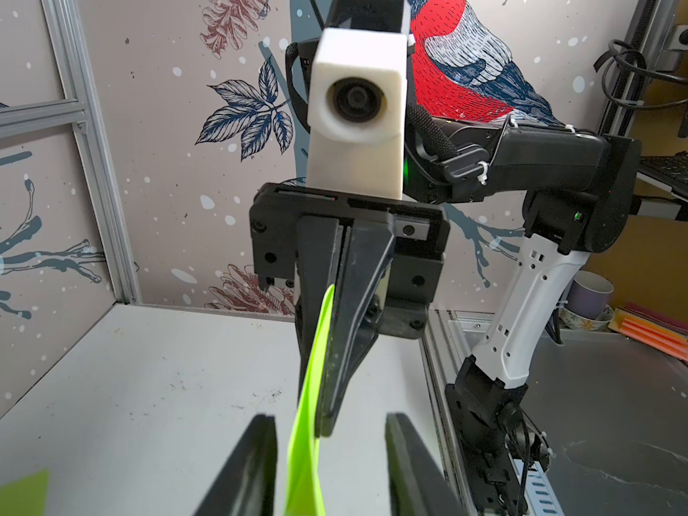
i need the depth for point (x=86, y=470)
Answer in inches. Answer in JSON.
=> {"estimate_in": 20}
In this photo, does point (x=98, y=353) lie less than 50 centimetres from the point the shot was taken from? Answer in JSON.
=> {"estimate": false}
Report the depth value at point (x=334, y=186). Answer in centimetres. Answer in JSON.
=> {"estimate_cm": 18}
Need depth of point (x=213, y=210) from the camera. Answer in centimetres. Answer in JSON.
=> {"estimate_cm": 76}
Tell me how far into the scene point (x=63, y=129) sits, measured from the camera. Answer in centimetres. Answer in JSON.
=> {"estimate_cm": 65}
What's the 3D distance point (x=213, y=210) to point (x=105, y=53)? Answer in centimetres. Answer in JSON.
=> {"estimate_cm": 34}
